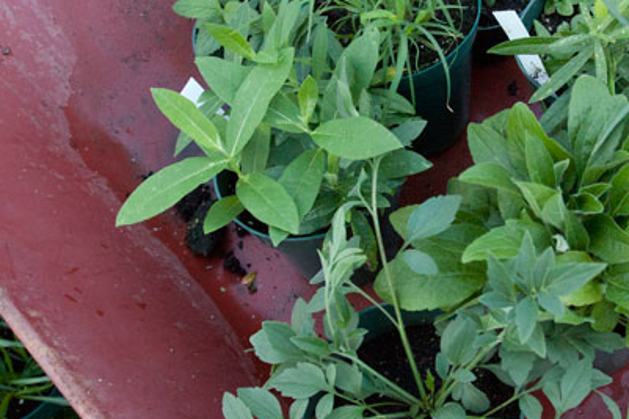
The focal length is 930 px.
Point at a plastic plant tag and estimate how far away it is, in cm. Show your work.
Position in the image: (521, 33)
Edges: (502, 10), (543, 82)
Span in the image = √((543 - 502)² + (82 - 10)²) = 83 px
True span ≈ 7.6 cm
Distance = focal length × true span / span in the image = 930 × 7.6 / 83 = 85.2 cm
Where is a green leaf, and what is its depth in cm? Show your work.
Position in the image: (167, 189)
Edges: (116, 220), (217, 159)
Span in the image = √((217 - 116)² + (220 - 159)²) = 118 px
True span ≈ 7.6 cm
Distance = focal length × true span / span in the image = 930 × 7.6 / 118 = 59.9 cm
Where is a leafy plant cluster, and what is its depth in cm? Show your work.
Position in the image: (281, 118)
Edges: (171, 121), (410, 109)
Span in the image = √((410 - 171)² + (121 - 109)²) = 239 px
True span ≈ 16.8 cm
Distance = focal length × true span / span in the image = 930 × 16.8 / 239 = 65.4 cm
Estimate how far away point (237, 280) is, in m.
0.880
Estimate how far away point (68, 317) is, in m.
0.709
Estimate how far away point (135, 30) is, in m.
0.925
